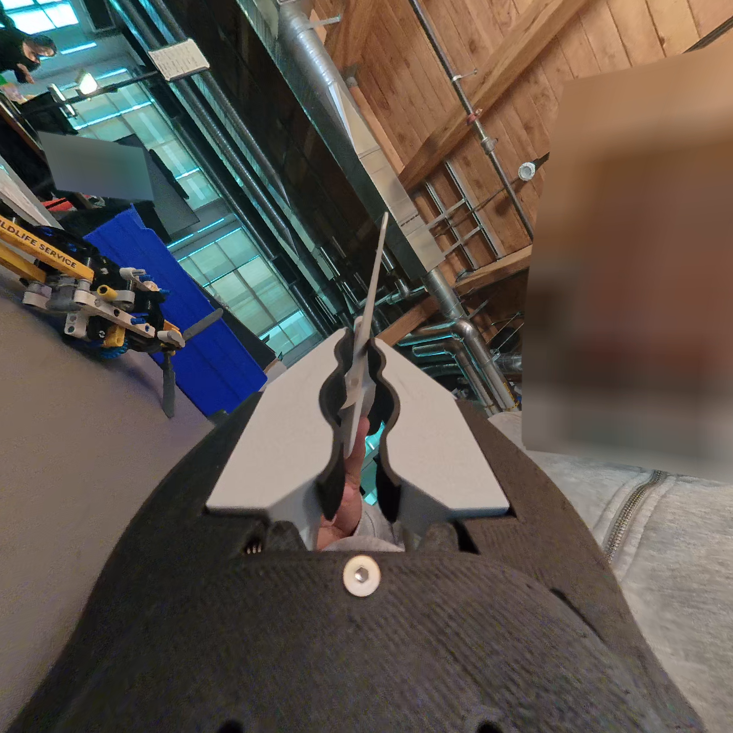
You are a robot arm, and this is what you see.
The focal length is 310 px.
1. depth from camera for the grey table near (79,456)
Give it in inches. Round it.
6 in
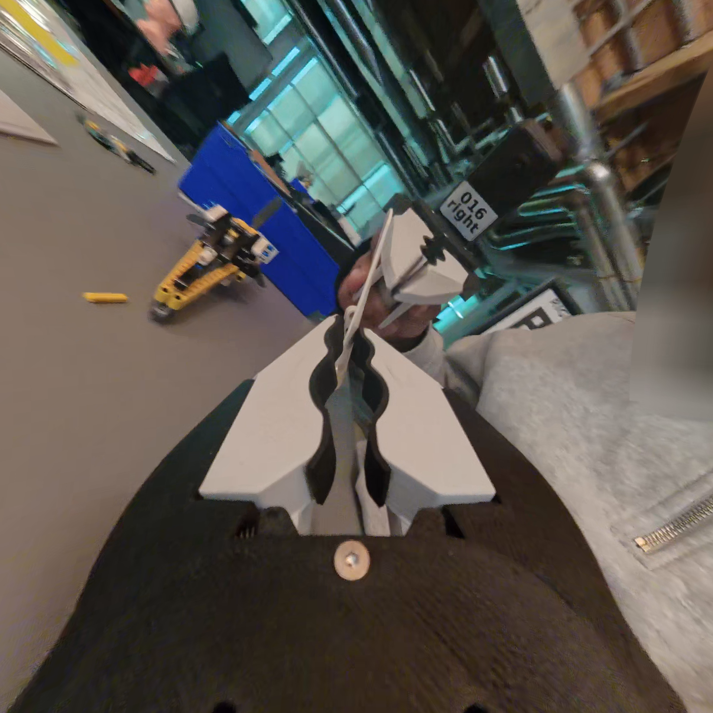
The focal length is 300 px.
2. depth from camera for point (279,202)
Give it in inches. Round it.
14 in
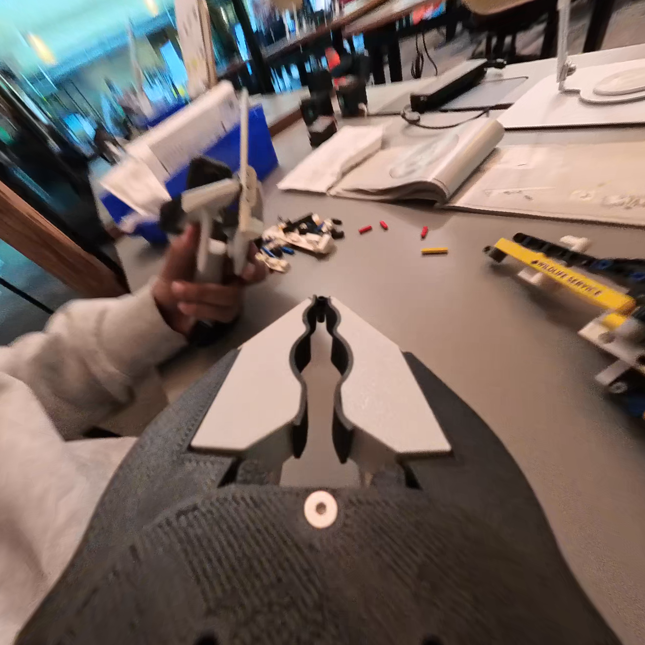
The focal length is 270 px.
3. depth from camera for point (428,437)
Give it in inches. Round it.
3 in
